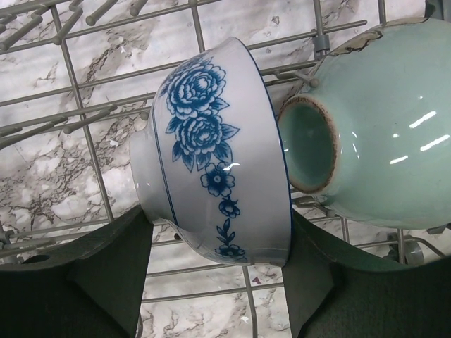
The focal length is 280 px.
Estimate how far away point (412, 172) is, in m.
0.120
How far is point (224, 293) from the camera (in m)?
0.284
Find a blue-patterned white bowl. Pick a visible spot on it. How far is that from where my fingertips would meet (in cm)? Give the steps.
Where the fingertips would meet: pixel (215, 207), depth ~ 14.9 cm
Blue-patterned white bowl: pixel (208, 169), depth ~ 9.6 cm
Forward = object depth - fingertip depth = 9.6 - 14.9 = -5.3 cm
Right of the fingertips ~ 0.0 cm
Down from the fingertips ~ -2.0 cm
Total distance = sqrt(forward**2 + right**2 + down**2) = sqrt((-5.3)**2 + 0.0**2 + (-2.0)**2) = 5.7 cm
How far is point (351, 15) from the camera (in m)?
0.230
